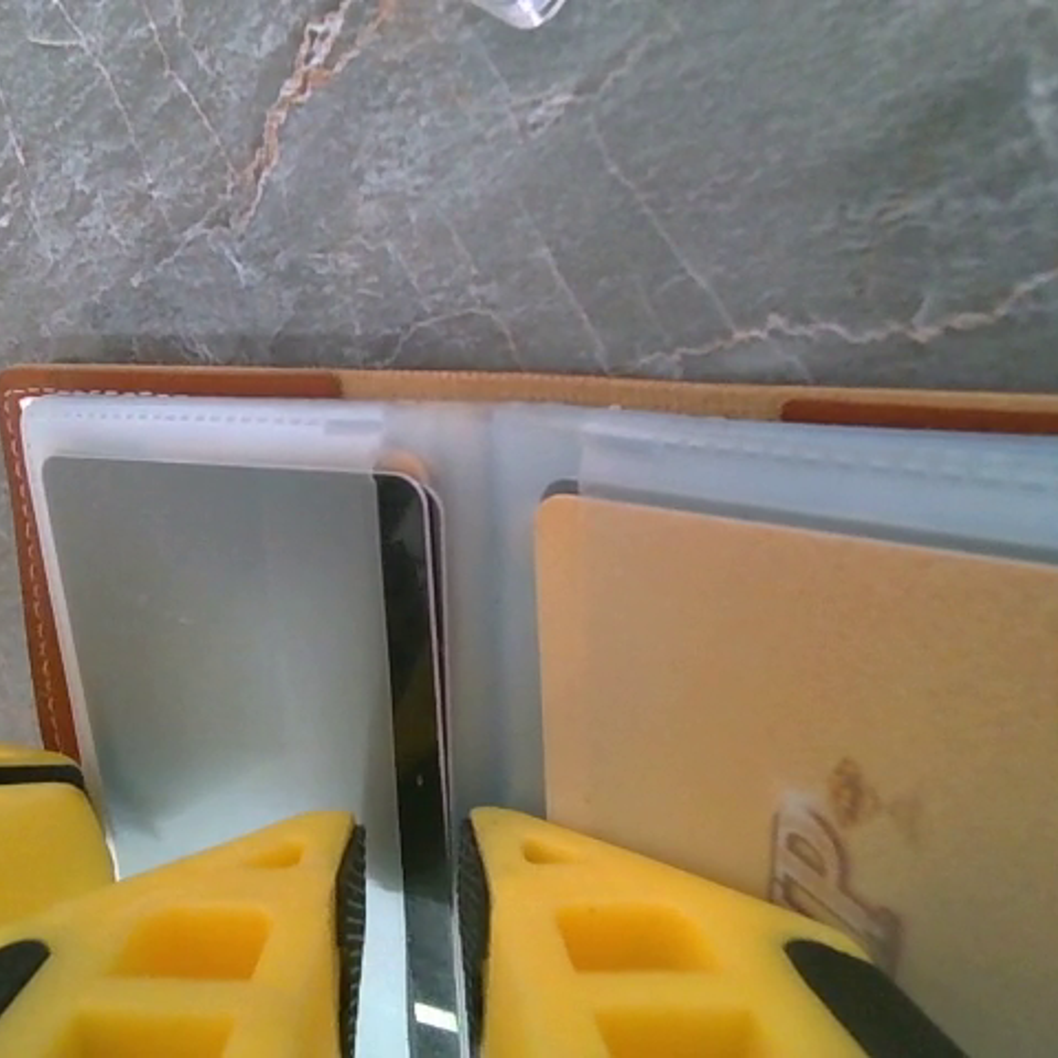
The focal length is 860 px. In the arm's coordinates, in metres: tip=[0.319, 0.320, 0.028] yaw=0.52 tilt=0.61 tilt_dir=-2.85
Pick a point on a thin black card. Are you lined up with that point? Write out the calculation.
Thin black card: at (413, 662)
Spot straight below the gripper: (414, 844)
Gap right in the image ≈ -0.001 m
Gap up in the image ≈ 0.022 m
Image right, in the arm's axes = (cos(yaw), sin(yaw)) = (cos(0.52), sin(0.52)) = (0.868, 0.497)
Image up, in the arm's axes = (-sin(yaw), cos(yaw)) = (-0.497, 0.868)
Move = gap right × image right + gap up × image up = -0.001 × (0.868, 0.497) + 0.022 × (-0.497, 0.868) = (-0.012, 0.019) m
Goal = tip + move = (0.319, 0.320) + (-0.012, 0.019) = (0.307, 0.339) m
Length of the move = √((-0.012)² + 0.019²) = 0.022 m
Lined up (within 0.02 m)? 0.022 ≥ 0.02, so no
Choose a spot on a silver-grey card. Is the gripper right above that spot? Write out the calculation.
Silver-grey card: at (212, 662)
Spot straight below the gripper: (414, 844)
Gap right in the image ≈ -0.027 m
Gap up in the image ≈ 0.015 m
Image right, in the arm's axes = (cos(yaw), sin(yaw)) = (cos(0.52), sin(0.52)) = (0.868, 0.497)
Image up, in the arm's axes = (-sin(yaw), cos(yaw)) = (-0.497, 0.868)
Move = gap right × image right + gap up × image up = -0.027 × (0.868, 0.497) + 0.015 × (-0.497, 0.868) = (-0.031, 0.000) m
Goal = tip + move = (0.319, 0.320) + (-0.031, 0.000) = (0.288, 0.320) m
Length of the move = √((-0.031)² + 0.000²) = 0.031 m
Lined up (within 0.02 m)? 0.031 ≥ 0.02, so no
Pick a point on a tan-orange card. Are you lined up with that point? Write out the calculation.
Tan-orange card: at (754, 752)
Spot straight below the gripper: (414, 844)
Gap right in the image ≈ 0.033 m
Gap up in the image ≈ 0.023 m
Image right, in the arm's axes = (cos(yaw), sin(yaw)) = (cos(0.52), sin(0.52)) = (0.868, 0.497)
Image up, in the arm's axes = (-sin(yaw), cos(yaw)) = (-0.497, 0.868)
Move = gap right × image right + gap up × image up = 0.033 × (0.868, 0.497) + 0.023 × (-0.497, 0.868) = (0.017, 0.036) m
Goal = tip + move = (0.319, 0.320) + (0.017, 0.036) = (0.336, 0.356) m
Length of the move = √(0.017² + 0.036²) = 0.040 m
Lined up (within 0.02 m)? 0.040 ≥ 0.02, so no
